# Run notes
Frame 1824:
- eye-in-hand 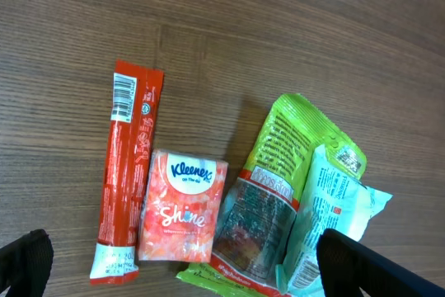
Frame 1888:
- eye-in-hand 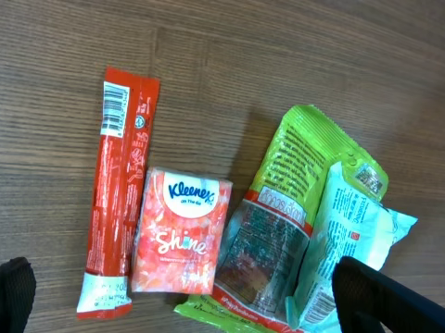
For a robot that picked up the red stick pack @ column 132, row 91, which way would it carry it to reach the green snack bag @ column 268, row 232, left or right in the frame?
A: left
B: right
B: right

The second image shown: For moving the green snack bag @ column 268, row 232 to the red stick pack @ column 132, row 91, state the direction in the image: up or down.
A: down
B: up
B: up

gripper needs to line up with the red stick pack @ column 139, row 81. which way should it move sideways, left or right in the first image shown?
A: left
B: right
A: left

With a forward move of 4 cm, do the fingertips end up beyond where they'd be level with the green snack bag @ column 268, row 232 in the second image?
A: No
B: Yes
A: No

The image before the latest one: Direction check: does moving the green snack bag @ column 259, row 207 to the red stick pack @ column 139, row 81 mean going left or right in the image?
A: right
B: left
B: left

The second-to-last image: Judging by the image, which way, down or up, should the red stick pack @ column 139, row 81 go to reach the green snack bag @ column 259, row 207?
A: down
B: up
A: down

